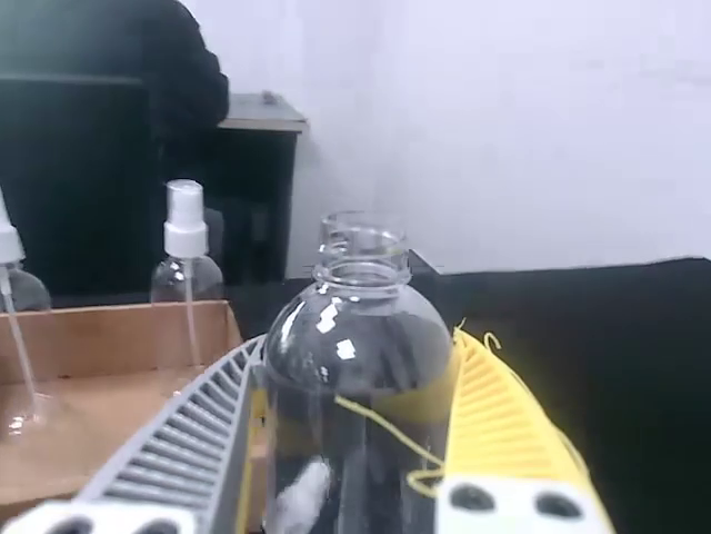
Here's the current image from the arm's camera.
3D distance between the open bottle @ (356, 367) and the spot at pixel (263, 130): 56 in
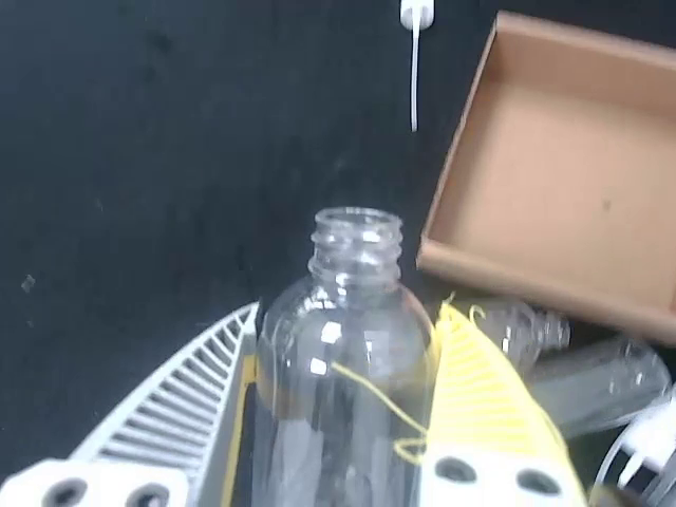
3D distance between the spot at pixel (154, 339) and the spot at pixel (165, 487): 11 in
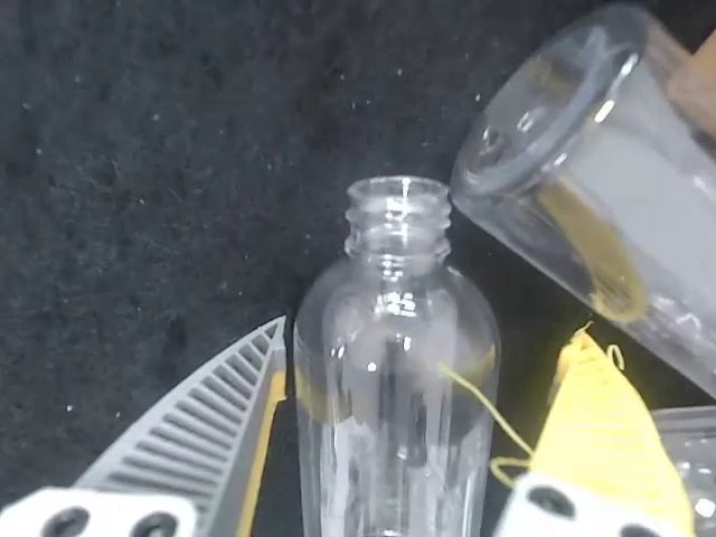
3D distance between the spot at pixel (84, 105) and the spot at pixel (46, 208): 1 in
